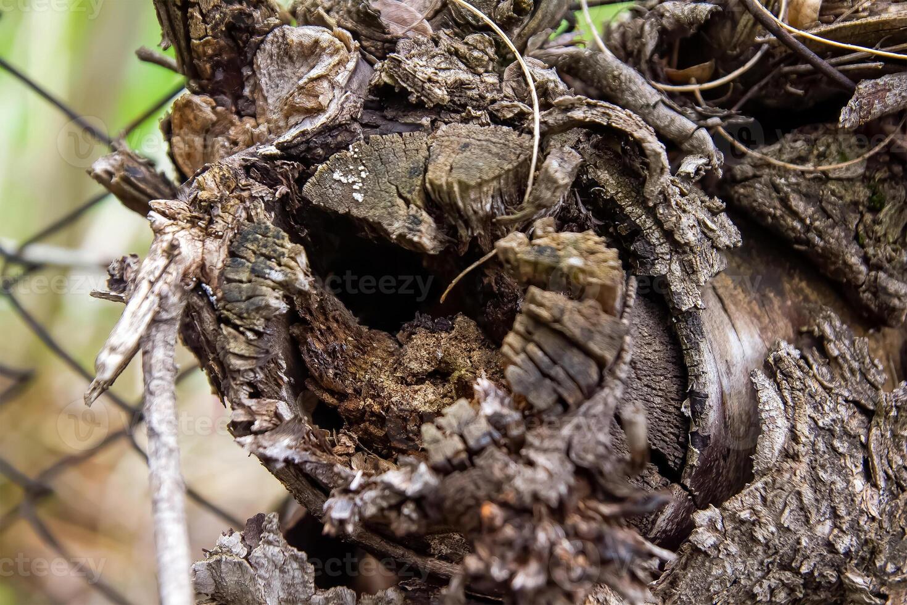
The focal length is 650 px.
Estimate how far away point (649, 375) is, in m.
0.18
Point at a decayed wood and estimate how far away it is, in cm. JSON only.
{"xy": [131, 179], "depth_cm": 22.2}
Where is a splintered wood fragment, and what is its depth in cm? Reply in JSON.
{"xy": [635, 98], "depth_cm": 20.6}
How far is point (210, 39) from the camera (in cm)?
19.8
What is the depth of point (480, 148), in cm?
17.8
